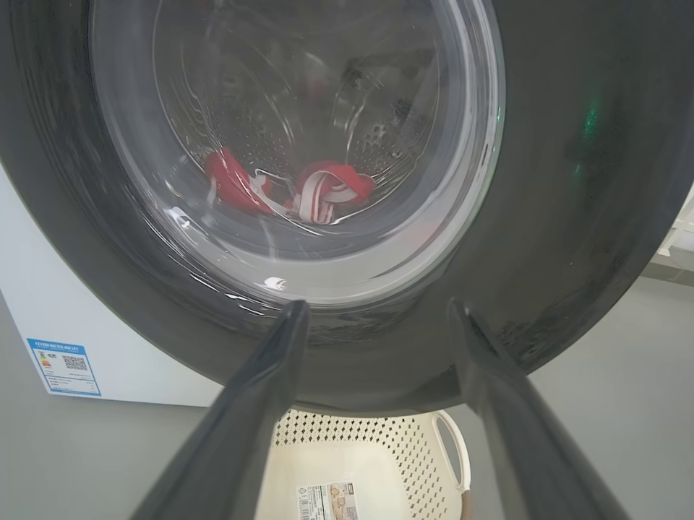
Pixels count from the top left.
Q1. What distance is pixel (87, 326) from the camera at (cm)? Roughly is fine.
A1. 44cm.

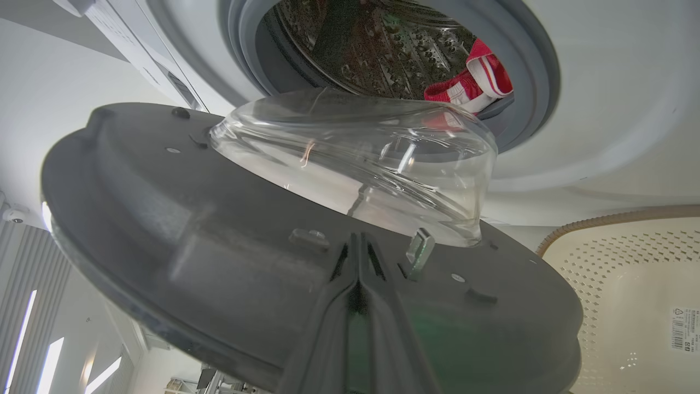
Q2. What distance is pixel (559, 93) from the camera at (cm)? Roughly is fine.
A2. 19cm.

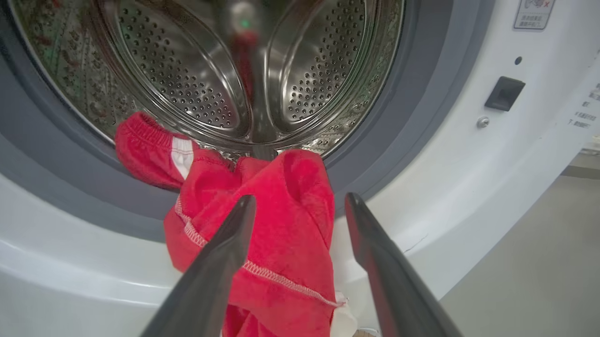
Q3. What distance is pixel (294, 38) from the camera at (cm)? Roughly is fine.
A3. 37cm.

